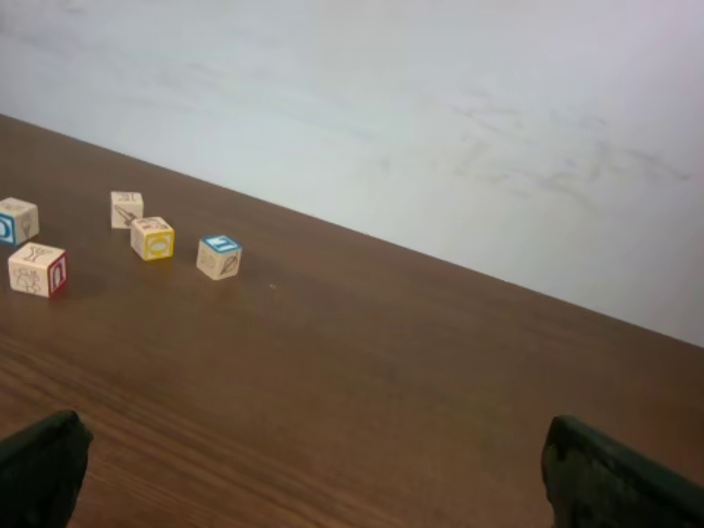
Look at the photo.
* **the tan block at x=38, y=264 lateral offset from the jaws (meters; positive means right):** -0.213
* **the tan block at x=38, y=264 ahead of fingertips along the gripper's axis (meters):** 0.258
